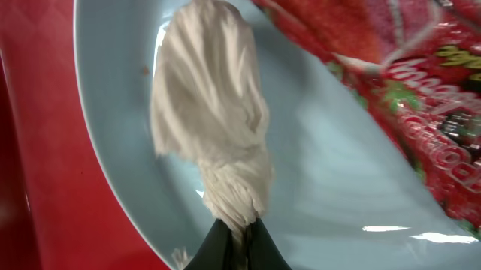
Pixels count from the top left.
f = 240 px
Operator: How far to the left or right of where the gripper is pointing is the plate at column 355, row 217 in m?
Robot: 0.044 m to the right.
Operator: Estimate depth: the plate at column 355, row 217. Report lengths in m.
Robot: 0.090 m.
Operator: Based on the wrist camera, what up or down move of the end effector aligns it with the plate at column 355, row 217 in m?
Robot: 0.005 m up.
